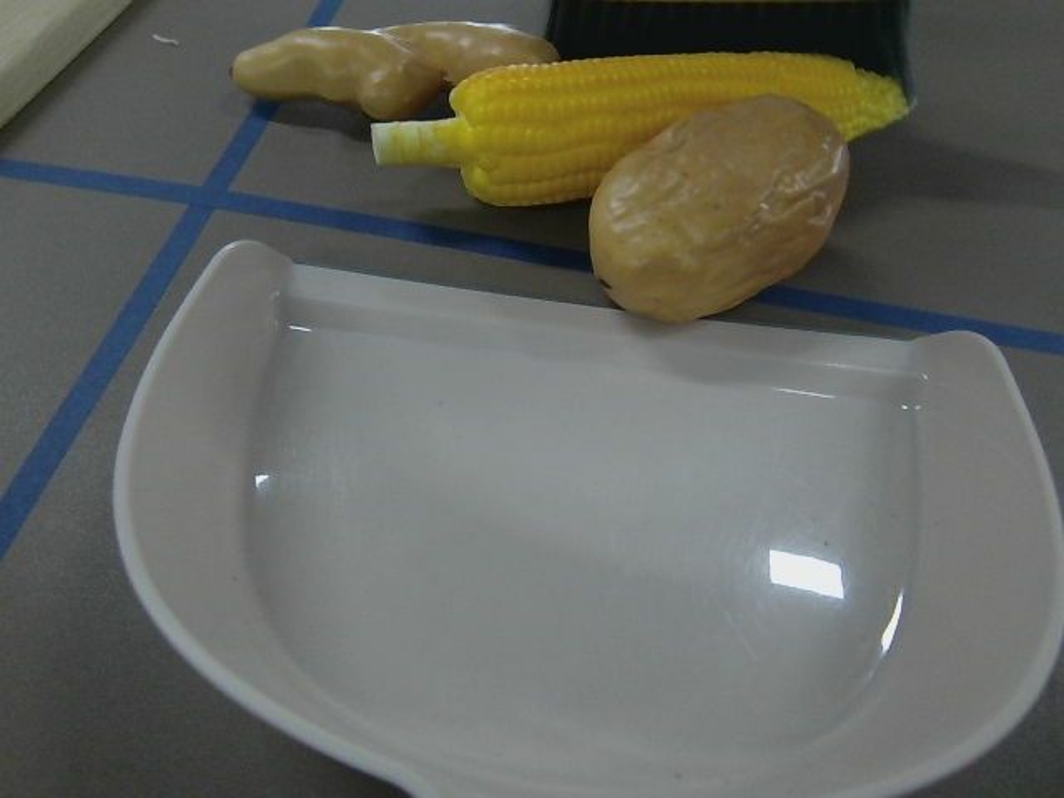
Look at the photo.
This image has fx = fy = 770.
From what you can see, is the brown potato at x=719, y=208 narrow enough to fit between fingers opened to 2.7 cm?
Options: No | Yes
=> No
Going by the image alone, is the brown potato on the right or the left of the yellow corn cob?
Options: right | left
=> right
